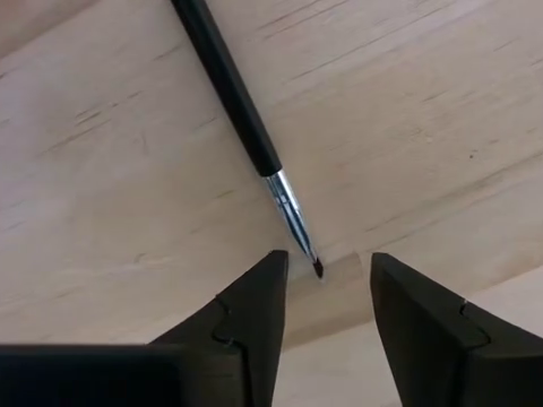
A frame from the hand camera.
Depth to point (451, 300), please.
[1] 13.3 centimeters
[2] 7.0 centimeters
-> [2]
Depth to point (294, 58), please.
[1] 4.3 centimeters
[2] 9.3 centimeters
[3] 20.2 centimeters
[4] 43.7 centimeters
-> [2]
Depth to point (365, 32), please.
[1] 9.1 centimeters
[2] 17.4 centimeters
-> [1]
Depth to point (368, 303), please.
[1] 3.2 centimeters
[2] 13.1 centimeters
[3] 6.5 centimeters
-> [2]
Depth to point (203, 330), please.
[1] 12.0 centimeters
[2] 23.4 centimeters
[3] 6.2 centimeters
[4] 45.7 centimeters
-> [3]
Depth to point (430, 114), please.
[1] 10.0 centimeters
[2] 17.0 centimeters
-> [1]
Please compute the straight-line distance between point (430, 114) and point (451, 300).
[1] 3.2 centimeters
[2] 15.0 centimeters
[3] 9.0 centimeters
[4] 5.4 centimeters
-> [4]
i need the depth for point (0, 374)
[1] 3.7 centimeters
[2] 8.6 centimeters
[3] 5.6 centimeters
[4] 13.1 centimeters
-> [1]
